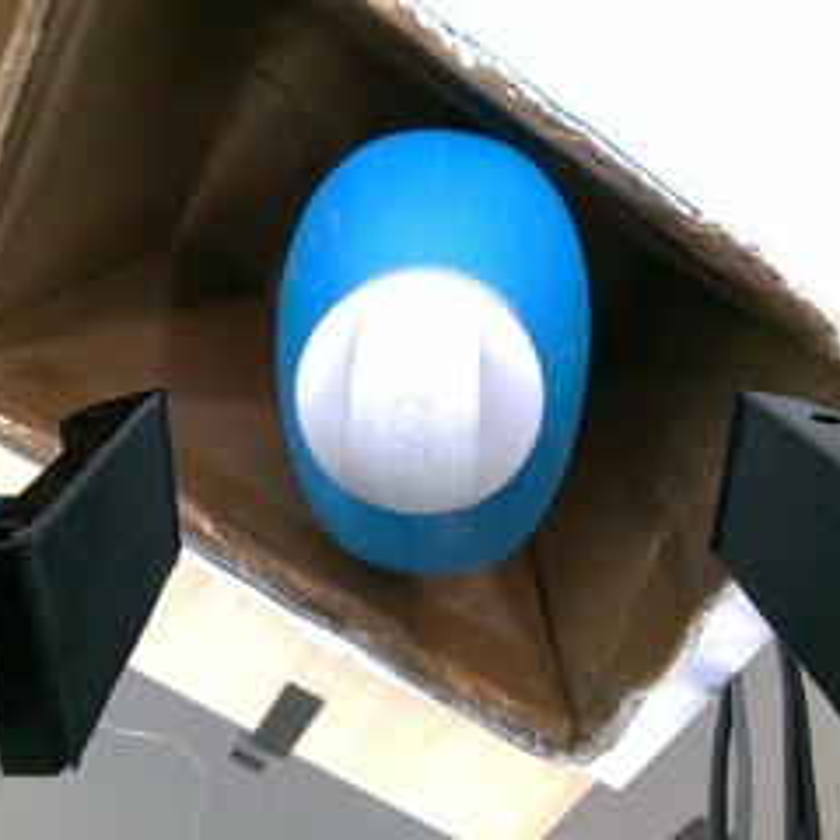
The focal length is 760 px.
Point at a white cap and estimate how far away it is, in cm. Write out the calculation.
Position in the image: (421, 393)
Edges: (295, 392), (540, 392)
Span in the image = 540 − 295 = 245 px
Physical span ≈ 3.1 cm
Depth = focal length × physical span ÷ span in the image = 760 × 3.1 ÷ 245 = 9.6 cm
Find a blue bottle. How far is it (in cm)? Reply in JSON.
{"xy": [435, 274], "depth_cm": 9.2}
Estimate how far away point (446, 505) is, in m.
0.100
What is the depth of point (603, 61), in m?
0.257
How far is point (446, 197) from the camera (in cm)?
11.3
